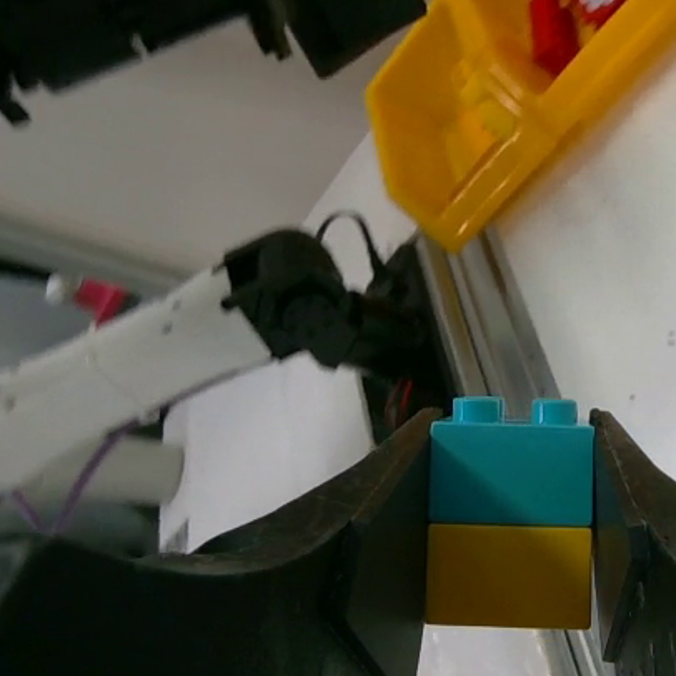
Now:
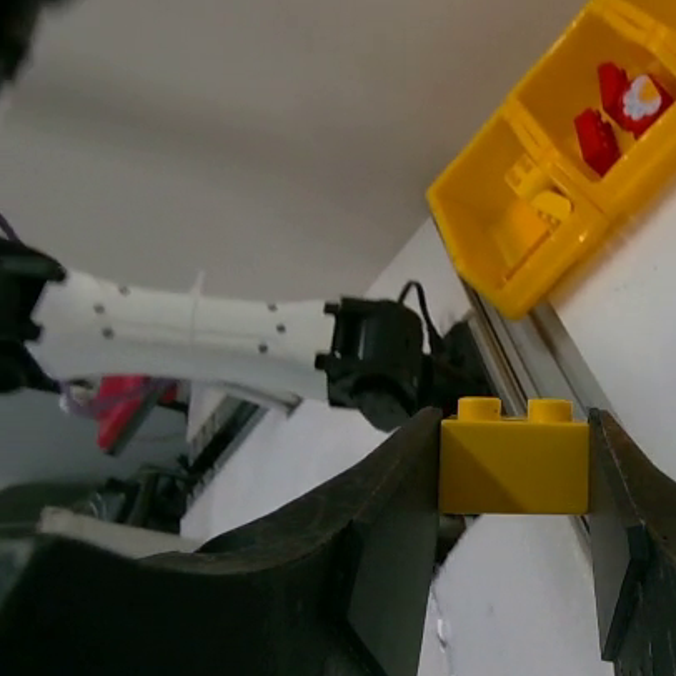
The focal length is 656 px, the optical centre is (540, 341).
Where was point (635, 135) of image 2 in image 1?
[594, 28]
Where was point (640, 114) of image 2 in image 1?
[598, 2]
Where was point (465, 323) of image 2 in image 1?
[411, 246]
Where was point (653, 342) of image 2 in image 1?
[598, 291]
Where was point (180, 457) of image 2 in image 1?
hidden
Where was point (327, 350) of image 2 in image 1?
[229, 294]
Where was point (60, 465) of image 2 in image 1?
hidden
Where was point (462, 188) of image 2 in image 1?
[403, 88]
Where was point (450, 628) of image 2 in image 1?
hidden
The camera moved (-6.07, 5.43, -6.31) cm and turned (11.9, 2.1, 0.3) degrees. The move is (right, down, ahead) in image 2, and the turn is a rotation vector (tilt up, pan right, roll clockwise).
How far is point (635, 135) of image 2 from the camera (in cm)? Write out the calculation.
In image 1: (594, 28)
Lens distortion: small
Corrected for the turn = (594, 28) rotated by (-11.9, -2.1, -0.3) degrees = (566, 183)
Shift in x = 566 - 635 = -69 px
Pixels from centre = 566 - 540 = 26 px
Depth = (focal length * move right - pixels from centre * move ahead) / shift = (656 * (-6.07) - 26 * (-6.31)) / (-69) = (-3981.92 - (-164.06)) / (-69) = -3817.86 / (-69) = 55.3 cm
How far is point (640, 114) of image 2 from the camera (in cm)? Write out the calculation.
In image 1: (598, 2)
Lens distortion: small
Corrected for the turn = (598, 2) rotated by (-11.9, -2.1, -0.3) degrees = (569, 160)
Shift in x = 569 - 640 = -71 px
Pixels from centre = 569 - 540 = 29 px
Depth = (focal length * move right - pixels from centre * move ahead) / shift = (656 * (-6.07) - 29 * (-6.31)) / (-71) = (-3981.92 - (-182.99)) / (-71) = -3798.93 / (-71) = 53.5 cm
